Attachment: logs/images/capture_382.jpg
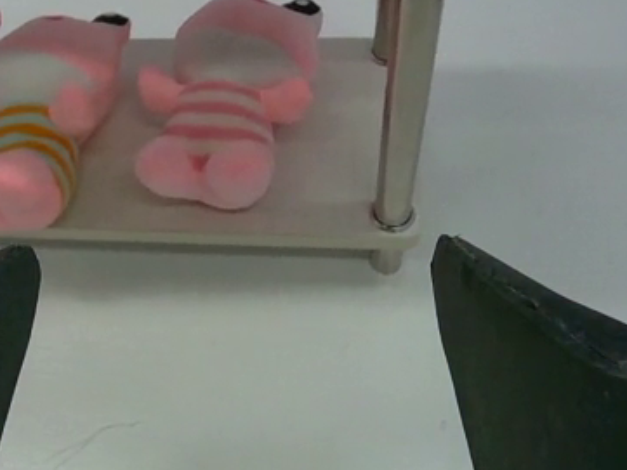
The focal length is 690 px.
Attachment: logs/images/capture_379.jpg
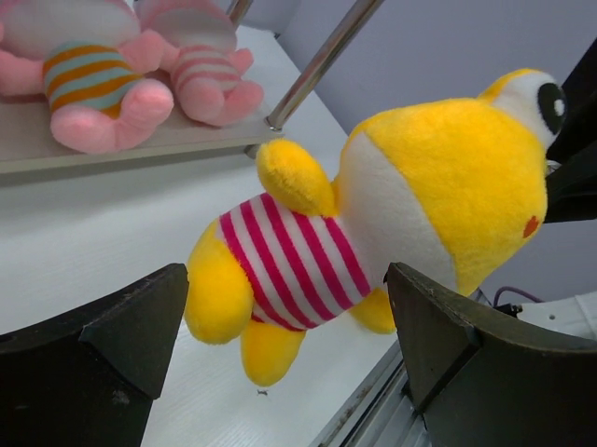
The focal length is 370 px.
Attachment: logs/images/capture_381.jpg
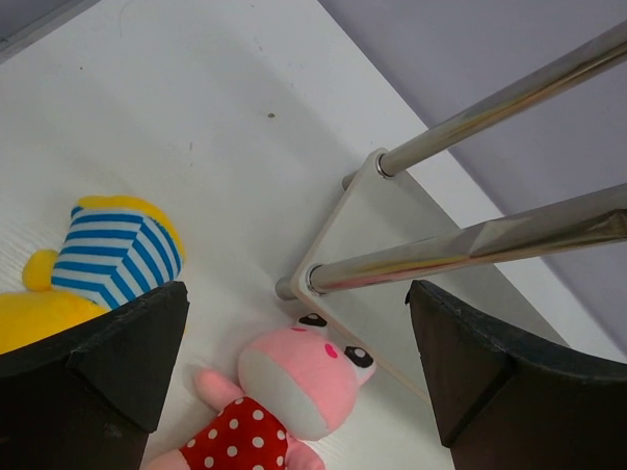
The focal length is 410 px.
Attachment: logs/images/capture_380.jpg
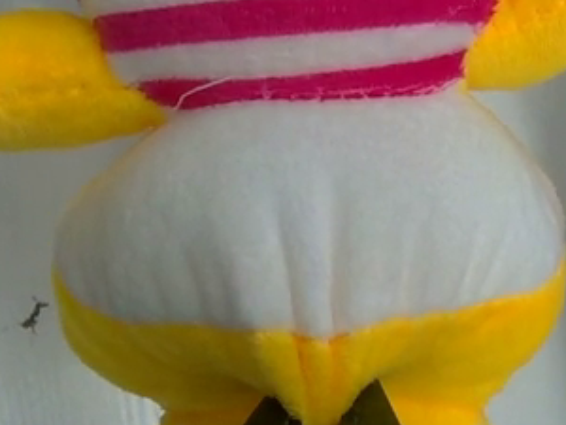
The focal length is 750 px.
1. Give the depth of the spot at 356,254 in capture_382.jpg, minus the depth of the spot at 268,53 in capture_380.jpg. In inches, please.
16.6
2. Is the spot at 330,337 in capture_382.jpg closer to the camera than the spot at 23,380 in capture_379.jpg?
no
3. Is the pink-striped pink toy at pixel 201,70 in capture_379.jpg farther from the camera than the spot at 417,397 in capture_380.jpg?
yes
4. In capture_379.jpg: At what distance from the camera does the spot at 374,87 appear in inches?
32.1
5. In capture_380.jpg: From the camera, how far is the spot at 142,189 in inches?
4.7
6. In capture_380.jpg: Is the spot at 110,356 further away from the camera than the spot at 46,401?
no
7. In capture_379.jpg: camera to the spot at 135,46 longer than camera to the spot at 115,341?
yes
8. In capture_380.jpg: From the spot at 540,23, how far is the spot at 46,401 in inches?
9.5
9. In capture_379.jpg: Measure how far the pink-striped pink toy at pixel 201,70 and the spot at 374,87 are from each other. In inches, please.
20.7
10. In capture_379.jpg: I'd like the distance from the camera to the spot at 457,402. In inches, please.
3.3
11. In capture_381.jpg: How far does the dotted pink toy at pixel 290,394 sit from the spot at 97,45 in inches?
14.0
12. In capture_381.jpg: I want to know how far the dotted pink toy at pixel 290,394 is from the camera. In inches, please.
12.3
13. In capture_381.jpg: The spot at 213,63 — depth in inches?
17.1
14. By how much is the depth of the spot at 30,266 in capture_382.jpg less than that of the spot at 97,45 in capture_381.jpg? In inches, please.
9.2
